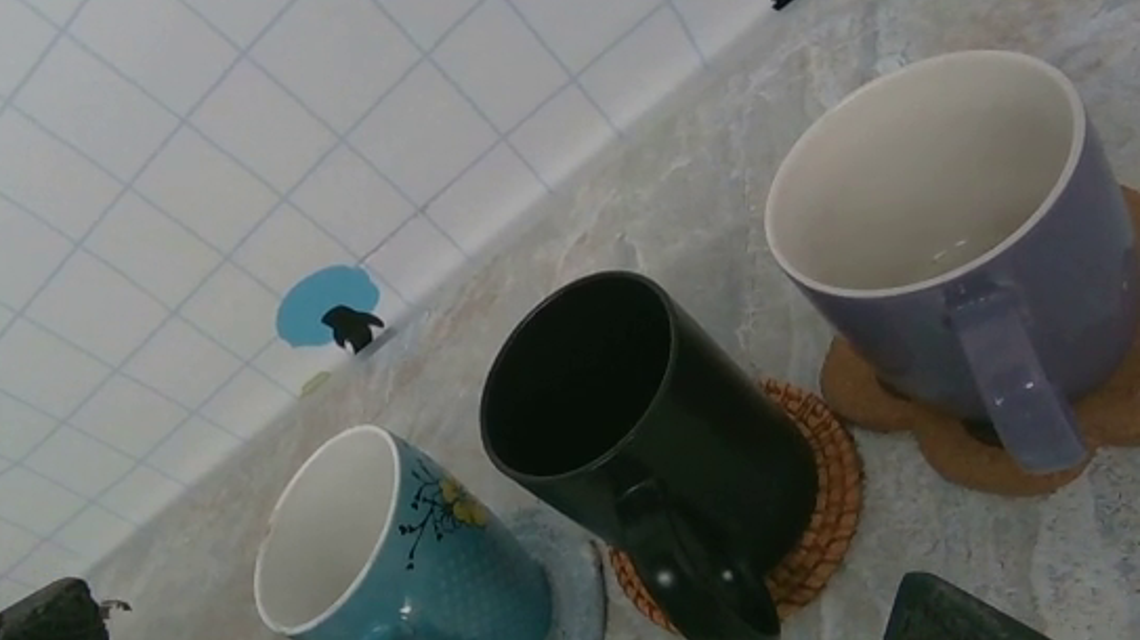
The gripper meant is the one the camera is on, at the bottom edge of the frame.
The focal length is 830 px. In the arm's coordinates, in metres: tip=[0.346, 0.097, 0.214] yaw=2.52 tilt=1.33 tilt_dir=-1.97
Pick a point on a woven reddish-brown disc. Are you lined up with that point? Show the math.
Woven reddish-brown disc: pixel (800, 573)
Spot straight below the gripper: below the image
Offset right in the image ≈ -0.034 m
Offset up in the image ≈ 0.097 m
Image right, in the arm's axes = (cos(yaw), sin(yaw)) = (cos(2.52), sin(2.52)) = (-0.813, 0.582)
Image up, in the arm's axes = (-sin(yaw), cos(yaw)) = (-0.582, -0.813)
Move = offset right × image right + offset up × image up = -0.034 × (-0.813, 0.582) + 0.097 × (-0.582, -0.813) = (-0.029, -0.099) m
Goal = tip + move = (0.346, 0.097) + (-0.029, -0.099) = (0.317, -0.002) m
Length of the move = √((-0.029)² + (-0.099)²) = 0.103 m
Lined up (within 0.02 m)? 0.103 ≥ 0.02, so no
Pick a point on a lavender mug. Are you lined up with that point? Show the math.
Lavender mug: pixel (945, 215)
Spot straight below the gripper: below the image
Offset right in the image ≈ 0.062 m
Offset up in the image ≈ 0.186 m
Image right, in the arm's axes = (cos(yaw), sin(yaw)) = (cos(2.52), sin(2.52)) = (-0.813, 0.582)
Image up, in the arm's axes = (-sin(yaw), cos(yaw)) = (-0.582, -0.813)
Move = offset right × image right + offset up × image up = 0.062 × (-0.813, 0.582) + 0.186 × (-0.582, -0.813) = (-0.159, -0.115) m
Goal = tip + move = (0.346, 0.097) + (-0.159, -0.115) = (0.187, -0.018) m
Length of the move = √((-0.159)² + (-0.115)²) = 0.196 m
Lined up (within 0.02 m)? 0.196 ≥ 0.02, so no
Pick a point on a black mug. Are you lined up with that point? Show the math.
Black mug: pixel (647, 431)
Spot straight below the gripper: below the image
Offset right in the image ≈ -0.033 m
Offset up in the image ≈ 0.104 m
Image right, in the arm's axes = (cos(yaw), sin(yaw)) = (cos(2.52), sin(2.52)) = (-0.813, 0.582)
Image up, in the arm's axes = (-sin(yaw), cos(yaw)) = (-0.582, -0.813)
Move = offset right × image right + offset up × image up = -0.033 × (-0.813, 0.582) + 0.104 × (-0.582, -0.813) = (-0.034, -0.104) m
Goal = tip + move = (0.346, 0.097) + (-0.034, -0.104) = (0.312, -0.007) m
Length of the move = √((-0.034)² + (-0.104)²) = 0.109 m
Lined up (within 0.02 m)? 0.109 ≥ 0.02, so no
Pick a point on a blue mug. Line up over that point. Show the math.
Blue mug: pixel (387, 567)
Spot straight below the gripper: below the image
Offset right in the image ≈ -0.134 m
Offset up in the image ≈ 0.096 m
Image right, in the arm's axes = (cos(yaw), sin(yaw)) = (cos(2.52), sin(2.52)) = (-0.813, 0.582)
Image up, in the arm's axes = (-sin(yaw), cos(yaw)) = (-0.582, -0.813)
Move = offset right × image right + offset up × image up = -0.134 × (-0.813, 0.582) + 0.096 × (-0.582, -0.813) = (0.053, -0.156) m
Goal = tip + move = (0.346, 0.097) + (0.053, -0.156) = (0.399, -0.059) m
Length of the move = √(0.053² + (-0.156)²) = 0.165 m
Lined up before moving (within 0.02 m)? 0.165 ≥ 0.02, so no
